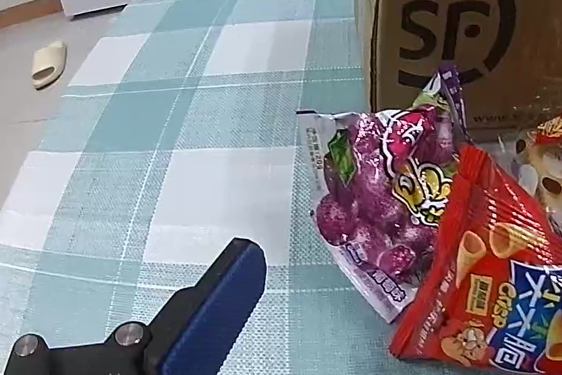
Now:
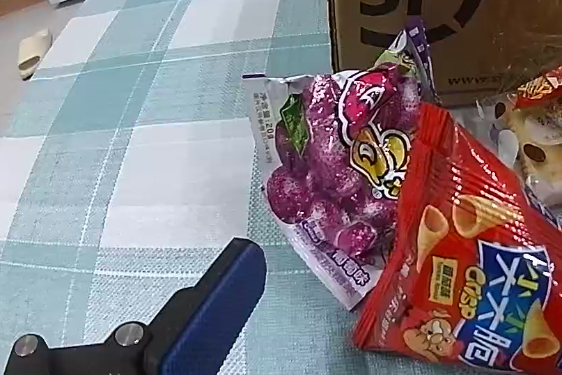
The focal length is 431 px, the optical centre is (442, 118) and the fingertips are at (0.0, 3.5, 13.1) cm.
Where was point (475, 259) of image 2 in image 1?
[507, 276]
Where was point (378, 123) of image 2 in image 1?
[416, 157]
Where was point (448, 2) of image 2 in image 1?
[479, 49]
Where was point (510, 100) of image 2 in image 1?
[530, 137]
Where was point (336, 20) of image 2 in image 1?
[377, 62]
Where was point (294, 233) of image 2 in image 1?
[339, 254]
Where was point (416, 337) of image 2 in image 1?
[453, 344]
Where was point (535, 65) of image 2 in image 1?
[553, 106]
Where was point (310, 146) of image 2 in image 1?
[357, 177]
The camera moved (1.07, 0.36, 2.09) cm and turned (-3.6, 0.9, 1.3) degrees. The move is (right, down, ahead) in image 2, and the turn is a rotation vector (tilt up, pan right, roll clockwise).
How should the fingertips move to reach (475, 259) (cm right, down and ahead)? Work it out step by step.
In image 1: (507, 276)
Lens distortion: too large to triangulate
Depth ≈ 10.8 cm
Right of the camera ≈ 0.9 cm
Down from the camera ≈ 3.7 cm
Offset = (right, down, depth) - fingertips = (0.9, 3.7, 10.8) - (0.0, 3.5, 13.1) = (0.9, 0.2, -2.3) cm
Between the fingers? yes
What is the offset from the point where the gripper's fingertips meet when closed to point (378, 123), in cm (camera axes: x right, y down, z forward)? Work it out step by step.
In image 1: (416, 157)
Lens distortion: small
With the camera's turn undone = (416, 157) rotated by (3.6, -0.9, -1.3) degrees = (410, 130)
Parallax in x = 410 - 378 = 32 px
Pixels from centre = 410 - 442 = -32 px
Depth = (focal length × move right - pixels from centre × move ahead) / parallax = (431 × 1.07 - (-32) × 2.09) / 32 = (461.17 - (-66.88)) / 32 = 528.05 / 32 = 16.5 cm
Right of the camera = (x - centre x) × depth / focal length = (378 - 442) × 16.5 / 431 = -2.5 cm
Down from the camera = (y - centre y) × depth / focal length = (123 - 118) × 16.5 / 431 = 0.2 cm
Offset = (right, down, depth) - fingertips = (-2.5, 0.2, 16.5) - (0.0, 3.5, 13.1) = (-2.5, -3.3, 3.4) cm
Between the fingers? no
